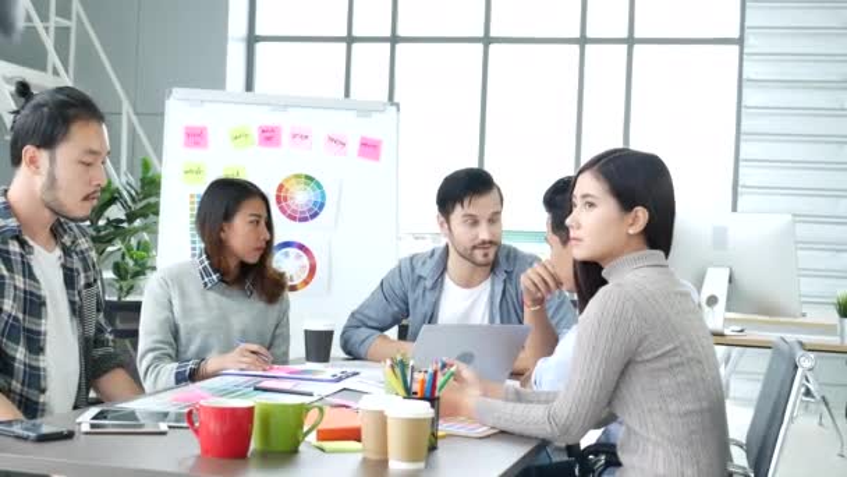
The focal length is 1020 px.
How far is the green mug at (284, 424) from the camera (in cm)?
151.4
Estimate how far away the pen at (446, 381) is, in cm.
170.2
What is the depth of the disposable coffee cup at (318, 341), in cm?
260.7
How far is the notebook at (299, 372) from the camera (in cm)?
227.0
